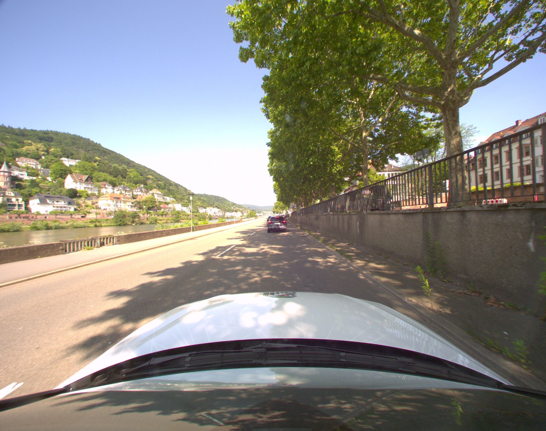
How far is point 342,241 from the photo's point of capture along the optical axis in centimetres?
1026

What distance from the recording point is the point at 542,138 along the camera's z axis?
8.72 ft

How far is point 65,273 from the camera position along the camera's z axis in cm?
635

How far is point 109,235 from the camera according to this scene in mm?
12216

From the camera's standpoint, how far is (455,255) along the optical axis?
383 cm

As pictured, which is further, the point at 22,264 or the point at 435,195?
the point at 22,264

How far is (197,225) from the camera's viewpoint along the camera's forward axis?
26740 mm

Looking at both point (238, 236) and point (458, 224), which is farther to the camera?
point (238, 236)

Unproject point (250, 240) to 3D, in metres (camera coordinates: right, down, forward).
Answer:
(-1.70, 1.65, 13.05)

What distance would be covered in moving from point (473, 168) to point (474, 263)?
164 centimetres

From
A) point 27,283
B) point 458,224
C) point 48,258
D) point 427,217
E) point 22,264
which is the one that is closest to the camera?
point 458,224

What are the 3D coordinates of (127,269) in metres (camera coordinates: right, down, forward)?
(-4.65, 1.70, 6.37)

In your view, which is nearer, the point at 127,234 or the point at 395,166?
the point at 127,234

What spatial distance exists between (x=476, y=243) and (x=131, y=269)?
8519 mm

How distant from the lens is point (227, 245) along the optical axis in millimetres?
11001

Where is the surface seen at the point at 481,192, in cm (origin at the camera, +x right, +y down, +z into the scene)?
(346, -36, 346)

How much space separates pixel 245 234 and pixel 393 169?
54.1 m

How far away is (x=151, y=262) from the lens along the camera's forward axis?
293 inches

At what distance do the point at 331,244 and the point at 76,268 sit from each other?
9780 millimetres

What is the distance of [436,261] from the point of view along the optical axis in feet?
13.6

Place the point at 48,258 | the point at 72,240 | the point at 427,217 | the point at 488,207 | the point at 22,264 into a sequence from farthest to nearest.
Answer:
1. the point at 72,240
2. the point at 48,258
3. the point at 22,264
4. the point at 427,217
5. the point at 488,207

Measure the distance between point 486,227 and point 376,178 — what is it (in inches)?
1902

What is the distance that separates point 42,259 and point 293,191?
3545 centimetres
